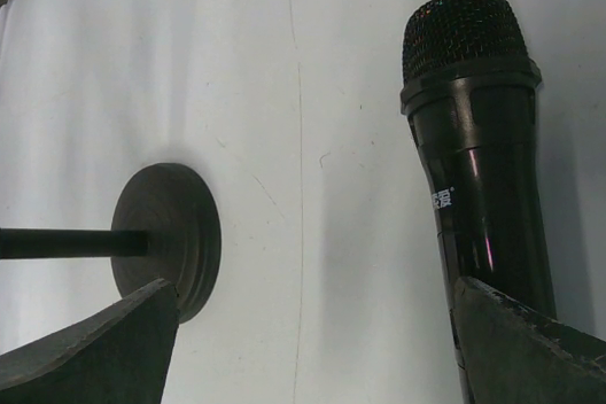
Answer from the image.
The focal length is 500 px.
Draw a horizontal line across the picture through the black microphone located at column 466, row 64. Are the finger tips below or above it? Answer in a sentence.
The finger tips appear below the black microphone located at column 466, row 64 in the picture.
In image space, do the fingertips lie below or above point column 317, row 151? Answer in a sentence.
The fingertips appear below point column 317, row 151 in the 2D image.
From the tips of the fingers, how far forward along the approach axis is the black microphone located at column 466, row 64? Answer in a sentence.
The forward distance from the fingertips along the tool axis to the black microphone located at column 466, row 64 is 0.063m.
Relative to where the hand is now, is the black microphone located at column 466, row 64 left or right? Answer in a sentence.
In this image, the black microphone located at column 466, row 64 sits on the gripper's right.
